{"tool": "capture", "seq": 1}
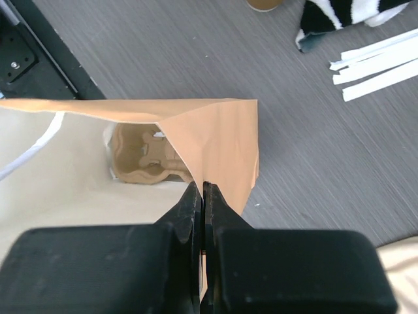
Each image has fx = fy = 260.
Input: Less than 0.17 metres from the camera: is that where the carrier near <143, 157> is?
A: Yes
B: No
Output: B
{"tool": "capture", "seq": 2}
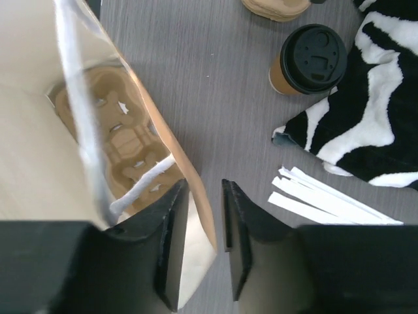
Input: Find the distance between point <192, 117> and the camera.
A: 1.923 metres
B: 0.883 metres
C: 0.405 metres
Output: C
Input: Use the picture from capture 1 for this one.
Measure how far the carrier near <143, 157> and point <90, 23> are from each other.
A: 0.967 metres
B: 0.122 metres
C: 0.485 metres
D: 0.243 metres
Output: D
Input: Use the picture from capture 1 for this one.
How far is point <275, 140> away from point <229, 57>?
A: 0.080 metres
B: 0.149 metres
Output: B
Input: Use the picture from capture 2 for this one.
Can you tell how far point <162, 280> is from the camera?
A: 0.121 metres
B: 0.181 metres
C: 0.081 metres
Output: C
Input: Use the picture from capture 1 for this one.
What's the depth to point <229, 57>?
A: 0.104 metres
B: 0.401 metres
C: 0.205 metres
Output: B
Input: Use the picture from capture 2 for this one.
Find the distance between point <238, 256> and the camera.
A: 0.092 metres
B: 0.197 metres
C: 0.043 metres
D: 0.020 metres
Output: A
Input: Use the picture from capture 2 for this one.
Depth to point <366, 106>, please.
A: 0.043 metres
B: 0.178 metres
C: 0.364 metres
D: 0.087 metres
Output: C
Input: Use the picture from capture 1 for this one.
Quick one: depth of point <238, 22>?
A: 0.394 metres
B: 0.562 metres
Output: A
